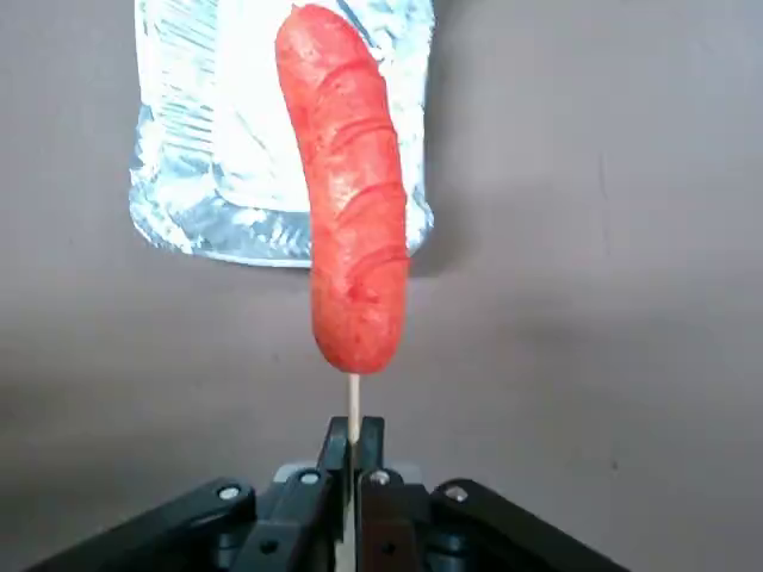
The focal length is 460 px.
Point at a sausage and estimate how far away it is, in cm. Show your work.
Pixel: (345, 190)
Edges: (307, 193), (400, 181)
Size in the image = sqrt((400 - 307)^2 + (193 - 181)^2) = 94 px
Real size ≈ 2.4 cm
Distance from the camera = focal length * real size / size in the image = 460 * 2.4 / 94 = 11.7 cm
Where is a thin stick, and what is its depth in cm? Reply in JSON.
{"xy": [355, 399], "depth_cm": 14.3}
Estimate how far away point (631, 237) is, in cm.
27.2
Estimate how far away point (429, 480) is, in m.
0.309
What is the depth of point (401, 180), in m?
0.120
